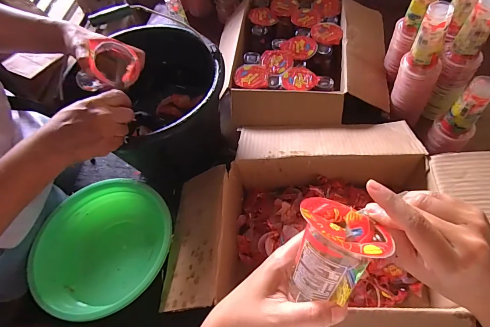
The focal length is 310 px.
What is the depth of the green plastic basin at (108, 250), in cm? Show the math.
Edges: (29, 251), (168, 251)
Physical span ~ 24.7 cm
Apparent span = 168 - 29 = 139 px
Depth = focal length * physical span / apparent span = 310 * 24.7 / 139 = 55.1 cm
